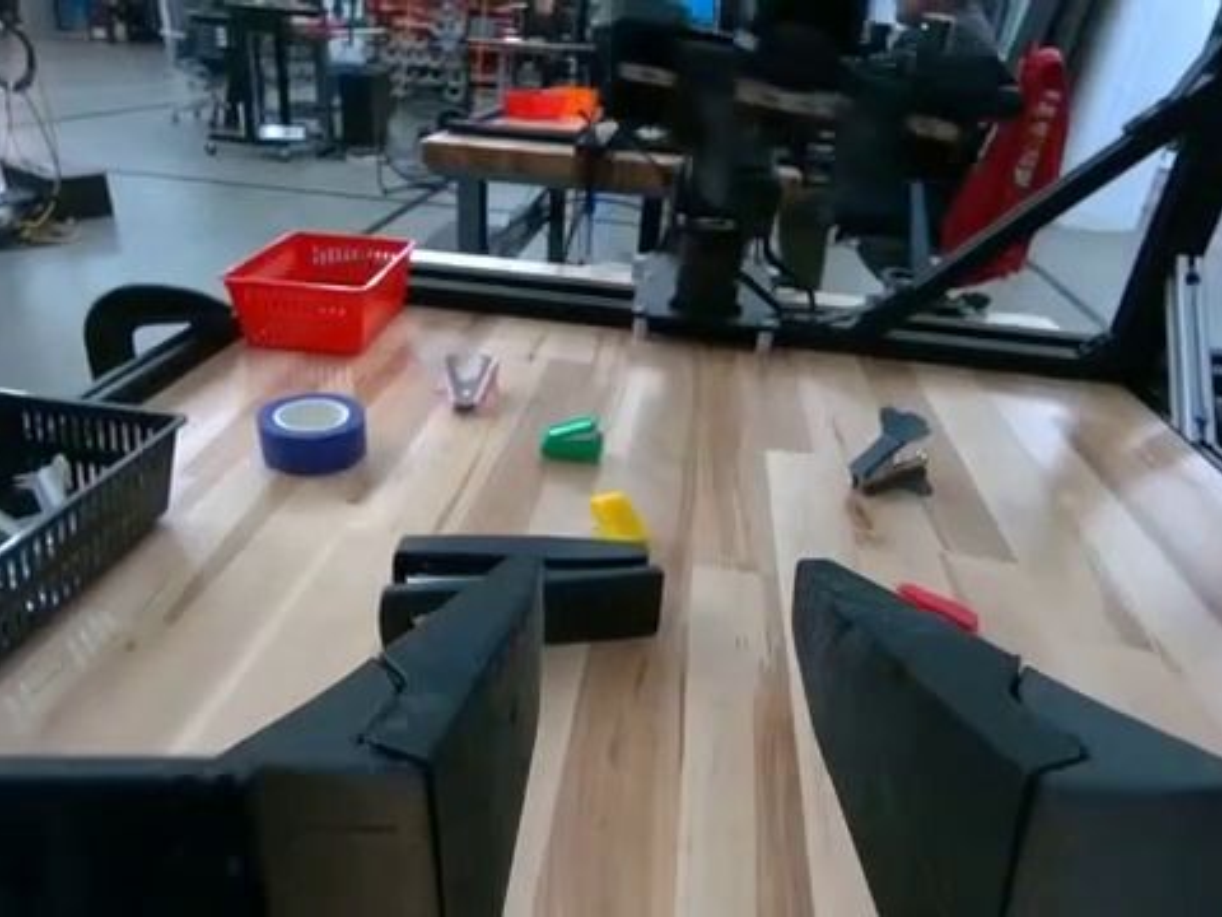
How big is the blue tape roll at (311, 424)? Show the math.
True span ≈ 5.8 cm
Opposite edges: (260, 435), (365, 435)
Apparent span = 365 − 260 = 105 px
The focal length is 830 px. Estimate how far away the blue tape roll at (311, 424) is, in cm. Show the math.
Depth = focal length × true span ÷ apparent span = 830 × 5.8 ÷ 105 = 45.8 cm
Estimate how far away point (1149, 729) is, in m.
0.06
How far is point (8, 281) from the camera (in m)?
3.12
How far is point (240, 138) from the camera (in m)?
5.29
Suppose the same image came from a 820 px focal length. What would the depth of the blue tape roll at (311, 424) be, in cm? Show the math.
Depth = focal length × true span ÷ apparent span = 820 × 5.8 ÷ 105 = 45.3 cm
